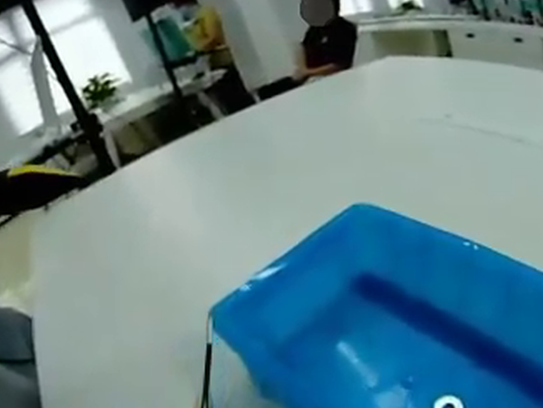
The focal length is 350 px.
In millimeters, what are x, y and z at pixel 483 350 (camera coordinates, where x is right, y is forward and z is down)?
(121, 155, 71)

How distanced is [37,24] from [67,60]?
3363 millimetres

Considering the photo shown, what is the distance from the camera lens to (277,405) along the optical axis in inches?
6.53

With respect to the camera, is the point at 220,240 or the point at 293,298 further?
the point at 220,240

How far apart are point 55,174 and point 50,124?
0.718 m

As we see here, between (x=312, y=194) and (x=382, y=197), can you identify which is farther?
(x=312, y=194)

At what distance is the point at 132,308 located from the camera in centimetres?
26.8

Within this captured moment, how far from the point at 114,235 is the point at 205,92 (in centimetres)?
196.9

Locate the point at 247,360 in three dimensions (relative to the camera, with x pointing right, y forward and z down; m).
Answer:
(-0.009, 0.138, 0.066)

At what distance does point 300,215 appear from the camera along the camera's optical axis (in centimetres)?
33.4

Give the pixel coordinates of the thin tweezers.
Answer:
(202, 400)

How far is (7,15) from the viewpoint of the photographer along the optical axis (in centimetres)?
277.3

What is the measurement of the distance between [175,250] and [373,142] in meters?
0.289

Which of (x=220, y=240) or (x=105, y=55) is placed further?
(x=105, y=55)

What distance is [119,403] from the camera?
0.594 ft

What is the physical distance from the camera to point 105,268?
1.109 ft

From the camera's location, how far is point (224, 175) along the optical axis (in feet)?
1.550

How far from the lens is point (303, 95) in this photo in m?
0.796
